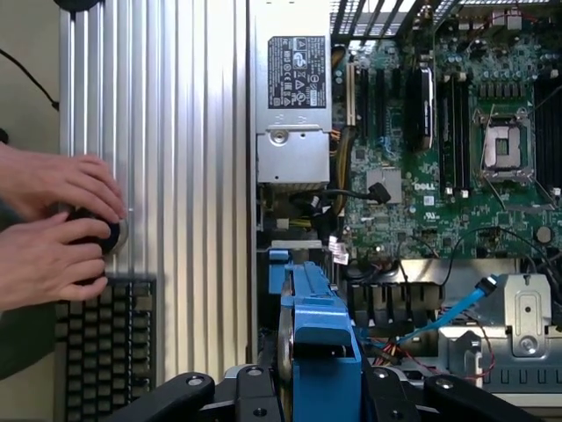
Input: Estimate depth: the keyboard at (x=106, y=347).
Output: Approx. 17.0 inches
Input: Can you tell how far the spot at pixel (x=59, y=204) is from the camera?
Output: Approx. 16.7 inches
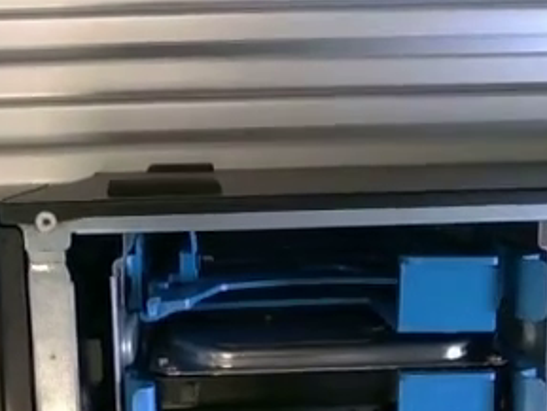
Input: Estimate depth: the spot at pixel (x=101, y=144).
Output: Approx. 13.7 inches
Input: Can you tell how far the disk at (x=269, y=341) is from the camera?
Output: Approx. 8.4 inches
